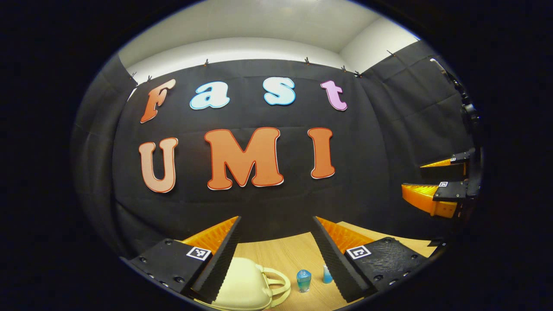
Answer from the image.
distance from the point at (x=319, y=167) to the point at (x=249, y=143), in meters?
A string stretched from the point at (x=319, y=167) to the point at (x=249, y=143) would measure 0.285 meters.

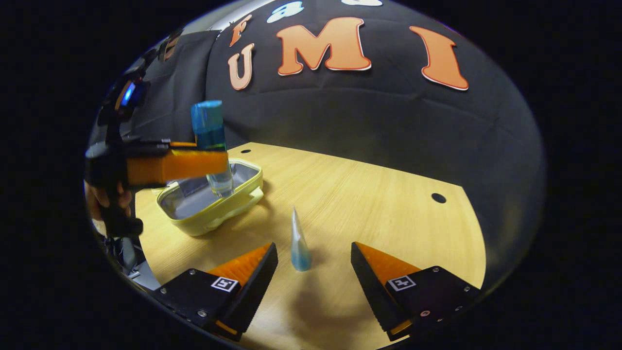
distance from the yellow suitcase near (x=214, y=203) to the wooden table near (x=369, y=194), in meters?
A string stretched from the yellow suitcase near (x=214, y=203) to the wooden table near (x=369, y=194) would measure 0.383 meters.

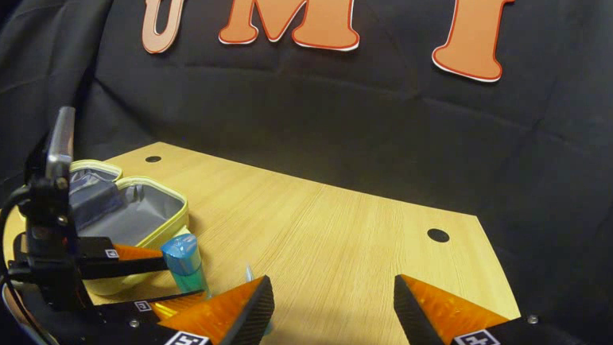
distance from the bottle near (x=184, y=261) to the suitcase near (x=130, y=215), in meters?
A string stretched from the bottle near (x=184, y=261) to the suitcase near (x=130, y=215) would measure 0.320 meters.

